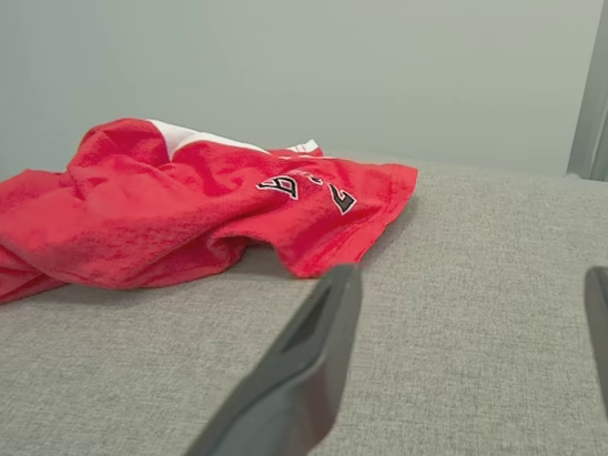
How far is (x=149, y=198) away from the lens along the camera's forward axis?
0.338 metres

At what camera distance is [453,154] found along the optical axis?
0.758 meters

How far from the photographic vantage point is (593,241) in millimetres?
324

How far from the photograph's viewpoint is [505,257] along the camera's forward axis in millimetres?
313

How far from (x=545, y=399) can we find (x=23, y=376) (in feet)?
0.755

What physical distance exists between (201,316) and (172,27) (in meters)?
0.593

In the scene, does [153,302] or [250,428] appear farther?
[153,302]

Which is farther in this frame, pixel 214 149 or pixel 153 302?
pixel 214 149

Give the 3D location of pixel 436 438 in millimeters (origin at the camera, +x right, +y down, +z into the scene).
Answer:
(53, 86, 212)

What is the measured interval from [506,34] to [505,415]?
580 mm

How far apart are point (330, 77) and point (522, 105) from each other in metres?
0.262

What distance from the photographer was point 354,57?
0.735 meters

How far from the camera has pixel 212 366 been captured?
26.1 centimetres

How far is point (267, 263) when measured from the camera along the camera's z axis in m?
0.324

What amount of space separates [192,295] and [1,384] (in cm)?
8.7

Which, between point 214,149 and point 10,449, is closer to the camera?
point 10,449

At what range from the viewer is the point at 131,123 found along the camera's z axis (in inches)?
15.82

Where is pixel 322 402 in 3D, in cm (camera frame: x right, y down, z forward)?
(0.3, 2.7, 8.4)

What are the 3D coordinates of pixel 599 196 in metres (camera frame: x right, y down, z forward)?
(0.229, -0.026, 0.387)

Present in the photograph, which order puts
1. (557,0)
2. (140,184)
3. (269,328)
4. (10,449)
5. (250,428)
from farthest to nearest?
(557,0) > (140,184) > (269,328) > (10,449) > (250,428)

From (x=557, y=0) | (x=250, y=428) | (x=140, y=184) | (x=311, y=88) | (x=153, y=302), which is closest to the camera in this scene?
(x=250, y=428)

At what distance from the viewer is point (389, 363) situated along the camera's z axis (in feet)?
0.817

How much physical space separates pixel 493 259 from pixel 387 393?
4.76 inches
